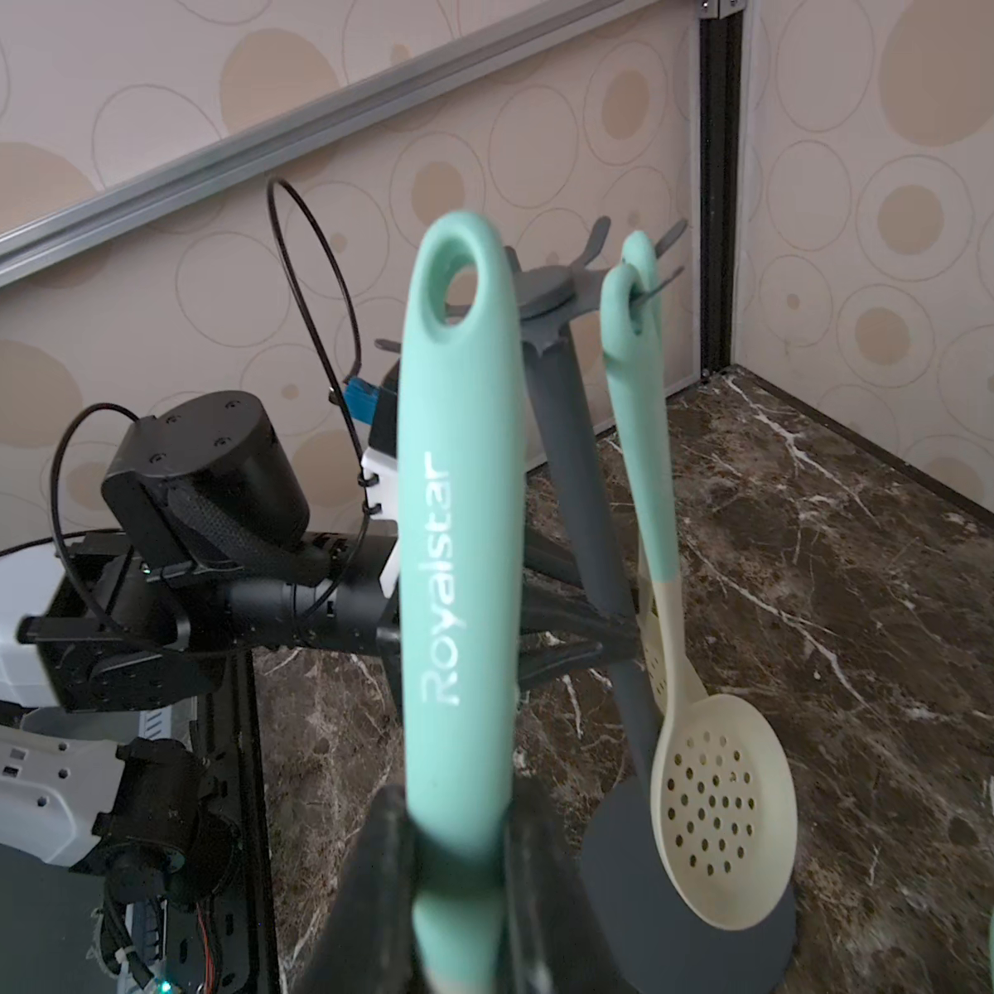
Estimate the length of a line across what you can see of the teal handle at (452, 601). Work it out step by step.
Physical size ≈ 1.7 cm
Edges: (400, 601), (519, 601)
Size in the image = 519 − 400 = 119 px
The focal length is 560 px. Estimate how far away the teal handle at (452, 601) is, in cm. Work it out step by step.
Distance from the camera = focal length × physical size ÷ size in the image = 560 × 1.7 ÷ 119 = 8.0 cm
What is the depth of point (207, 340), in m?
0.562
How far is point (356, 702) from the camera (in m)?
0.569
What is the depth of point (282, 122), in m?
0.469
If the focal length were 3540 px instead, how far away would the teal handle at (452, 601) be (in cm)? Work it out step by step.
Distance from the camera = focal length × physical size ÷ size in the image = 3540 × 1.7 ÷ 119 = 50.6 cm
